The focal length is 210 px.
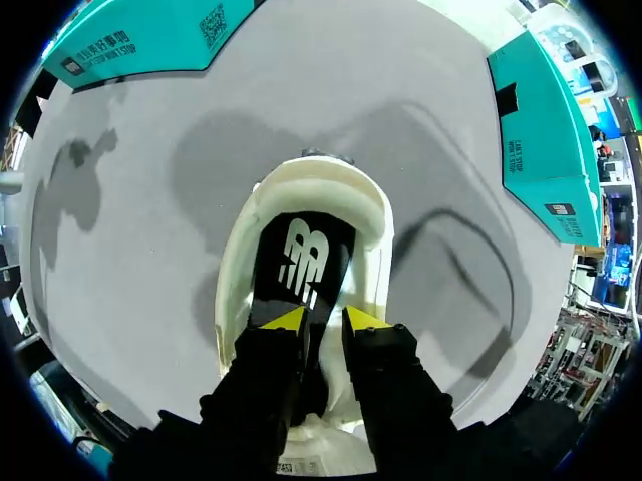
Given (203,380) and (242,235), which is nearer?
(242,235)

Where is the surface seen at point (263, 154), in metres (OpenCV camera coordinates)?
(-0.053, -0.065, 0.169)

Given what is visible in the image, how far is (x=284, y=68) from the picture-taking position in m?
0.167

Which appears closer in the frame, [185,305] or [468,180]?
[185,305]

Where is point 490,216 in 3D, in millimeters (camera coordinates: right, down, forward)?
(213, -18, 216)

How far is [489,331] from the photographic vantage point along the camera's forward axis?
0.755 ft

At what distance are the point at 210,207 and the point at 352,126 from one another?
0.147 metres

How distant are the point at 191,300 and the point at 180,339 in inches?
2.10

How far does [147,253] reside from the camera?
0.153 meters

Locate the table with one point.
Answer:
(140, 230)

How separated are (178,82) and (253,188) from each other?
0.549 ft

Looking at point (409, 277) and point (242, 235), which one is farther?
point (409, 277)

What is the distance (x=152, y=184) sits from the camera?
15.1 cm

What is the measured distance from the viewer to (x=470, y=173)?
0.207 metres

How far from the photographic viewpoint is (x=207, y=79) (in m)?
0.153

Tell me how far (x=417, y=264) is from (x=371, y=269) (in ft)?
0.402

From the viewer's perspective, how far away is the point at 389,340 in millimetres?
76

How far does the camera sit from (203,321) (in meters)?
0.165
